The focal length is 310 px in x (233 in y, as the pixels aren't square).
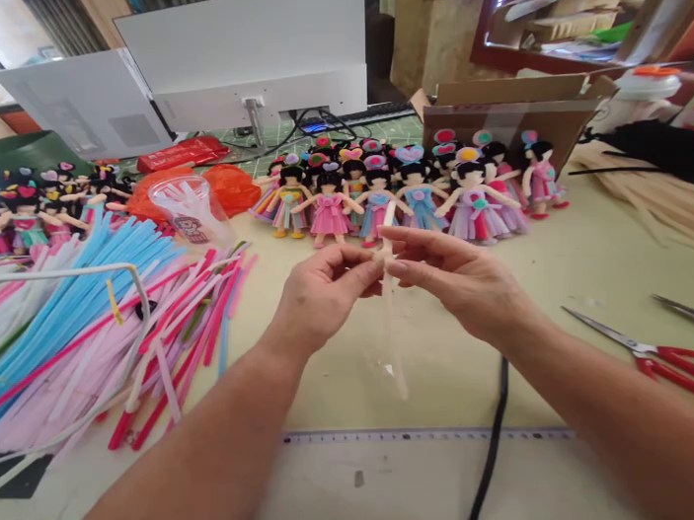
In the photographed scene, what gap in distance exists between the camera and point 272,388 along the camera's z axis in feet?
0.746

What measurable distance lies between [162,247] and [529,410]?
0.465m

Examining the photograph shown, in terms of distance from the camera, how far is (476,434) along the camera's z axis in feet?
0.969

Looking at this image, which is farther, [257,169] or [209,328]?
[257,169]

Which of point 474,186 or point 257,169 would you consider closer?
point 474,186

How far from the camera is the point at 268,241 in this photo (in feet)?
1.638

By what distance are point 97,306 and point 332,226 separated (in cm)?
31.9

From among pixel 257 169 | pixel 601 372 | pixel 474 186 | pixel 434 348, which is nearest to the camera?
pixel 601 372

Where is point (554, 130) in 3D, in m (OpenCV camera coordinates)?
(0.272, -0.232, 0.445)

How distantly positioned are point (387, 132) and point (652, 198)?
0.552 m

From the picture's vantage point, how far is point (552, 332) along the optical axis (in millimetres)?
237

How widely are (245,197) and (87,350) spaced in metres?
0.394

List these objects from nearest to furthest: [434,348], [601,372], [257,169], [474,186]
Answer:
[601,372]
[434,348]
[474,186]
[257,169]

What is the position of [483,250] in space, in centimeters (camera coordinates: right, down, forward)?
(9.9, -1.1, 25.4)

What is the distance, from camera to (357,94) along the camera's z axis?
2.385 ft

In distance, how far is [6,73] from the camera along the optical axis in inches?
22.49

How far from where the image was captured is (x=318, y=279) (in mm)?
251

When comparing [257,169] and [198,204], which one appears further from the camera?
[257,169]

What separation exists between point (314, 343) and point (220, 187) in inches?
17.12

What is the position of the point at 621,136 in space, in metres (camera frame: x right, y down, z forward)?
(1.646, -1.014, 2.107)

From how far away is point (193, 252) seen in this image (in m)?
0.462

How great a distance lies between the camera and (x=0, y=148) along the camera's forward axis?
59.2cm

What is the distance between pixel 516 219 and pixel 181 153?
2.517ft
